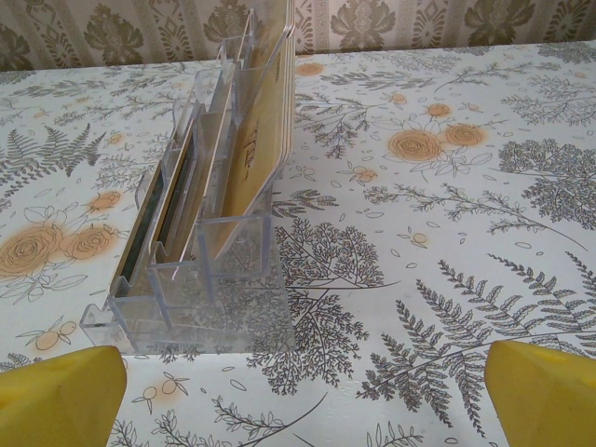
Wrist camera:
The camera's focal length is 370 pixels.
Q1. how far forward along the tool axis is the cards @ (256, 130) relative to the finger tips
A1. Approx. 71 millimetres

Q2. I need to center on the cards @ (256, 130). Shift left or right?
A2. Left

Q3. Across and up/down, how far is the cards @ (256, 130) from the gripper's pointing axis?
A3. Left: 17 millimetres, then up: 45 millimetres

